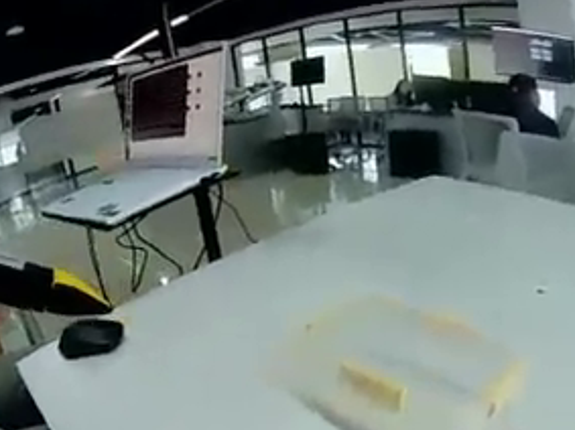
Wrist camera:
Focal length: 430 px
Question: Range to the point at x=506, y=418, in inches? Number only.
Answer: 12.4

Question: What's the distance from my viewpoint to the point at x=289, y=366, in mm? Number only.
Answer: 429

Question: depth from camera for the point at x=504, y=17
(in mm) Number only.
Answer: 4200

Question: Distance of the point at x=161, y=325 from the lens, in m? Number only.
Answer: 0.549

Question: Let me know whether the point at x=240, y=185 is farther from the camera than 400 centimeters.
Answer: yes

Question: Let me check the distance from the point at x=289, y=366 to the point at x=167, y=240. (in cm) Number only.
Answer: 282.2

